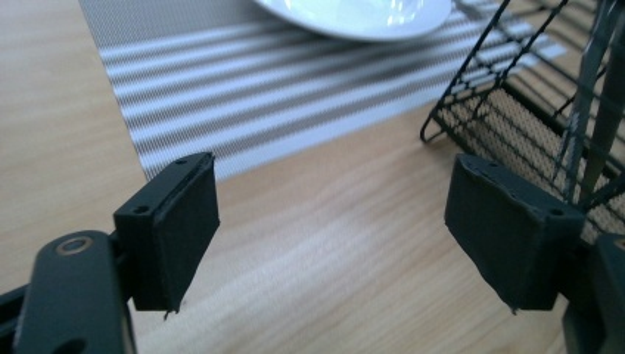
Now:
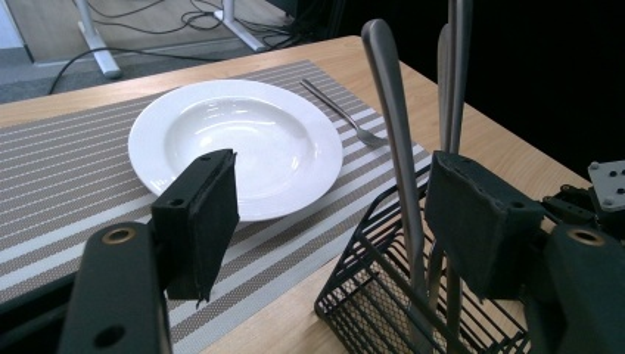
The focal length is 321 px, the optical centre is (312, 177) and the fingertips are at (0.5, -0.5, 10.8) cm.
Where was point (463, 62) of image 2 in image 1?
out of view
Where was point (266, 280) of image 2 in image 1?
[364, 106]
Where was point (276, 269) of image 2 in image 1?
[372, 99]
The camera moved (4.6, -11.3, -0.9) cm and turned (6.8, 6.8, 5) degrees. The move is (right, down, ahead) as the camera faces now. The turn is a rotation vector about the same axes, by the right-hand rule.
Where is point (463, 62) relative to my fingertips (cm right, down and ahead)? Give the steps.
Same point in image 1: out of view, so can't triangulate
Depth ≈ 14.9 cm
Right of the camera = (x - centre x) · depth / focal length = (463 - 312) · 14.9 / 321 = 7.0 cm
Down from the camera = (y - centre y) · depth / focal length = (62 - 177) · 14.9 / 321 = -5.3 cm
From the fingertips = (right, down, depth) - fingertips = (7.0, -5.3, 14.9) - (0.5, -0.5, 10.8) = (6.5, -4.8, 4.1) cm
Is that point where the fingertips would close? no
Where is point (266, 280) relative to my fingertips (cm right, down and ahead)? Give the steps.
Same point in image 1: (364, 106)
Lens distortion: small
Without the rotation = (364, 106) rotated by (-6.8, -6.8, -5) degrees = (320, 143)
Disparity in y = 143 - 280 = -137 px
Pixels from centre = 143 - 177 = -34 px
Depth = (focal length · move down - pixels from centre · move ahead) / disparity = (321 · (-11.3) - (-34) · (-0.9)) / (-137) = (-3627.3 - 30.6) / (-137) = -3657.9 / (-137) = 26.7 cm
Right of the camera ≈ -3.9 cm
Down from the camera ≈ 8.7 cm
From the fingertips = (right, down, depth) - fingertips = (-3.9, 8.7, 26.7) - (0.5, -0.5, 10.8) = (-4.4, 9.2, 15.9) cm
Is that point where the fingertips would close? no
